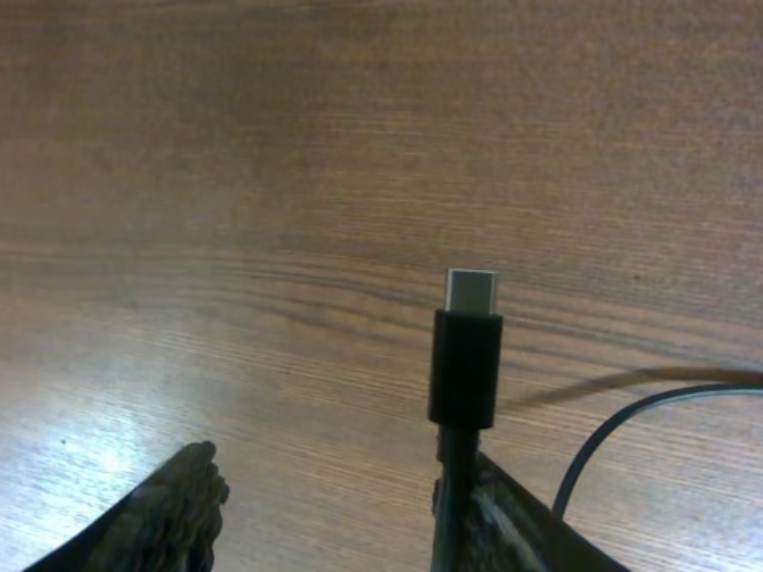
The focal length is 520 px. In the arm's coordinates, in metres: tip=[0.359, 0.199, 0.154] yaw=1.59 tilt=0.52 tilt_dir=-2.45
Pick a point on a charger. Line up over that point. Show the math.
Charger: pixel (466, 363)
Going straight down, the gripper lands at: (451, 348)
Gap right in the picture ~ 0.022 m
Gap up in the picture ~ 0.022 m (as if seen from straight overhead; perspective puts the point's pixel below the landing spot)
Picture right, in the arm's axes = (cos(yaw), sin(yaw)) = (cos(1.59), sin(1.59)) = (-0.019, 1.000)
Picture up, in the arm's axes = (-sin(yaw), cos(yaw)) = (-1.000, -0.019)
Move = gap right * picture right + gap up * picture up = 0.022 * (-0.019, 1.000) + 0.022 * (-1.000, -0.019) = (-0.022, 0.022) m
New position = tip + move = (0.359, 0.199) + (-0.022, 0.022) = (0.337, 0.221) m
Distance to move = sqrt((-0.022)**2 + 0.022**2) = 0.031 m
Lined up before the move (within 0.02 m)? 0.031 >= 0.02, so no
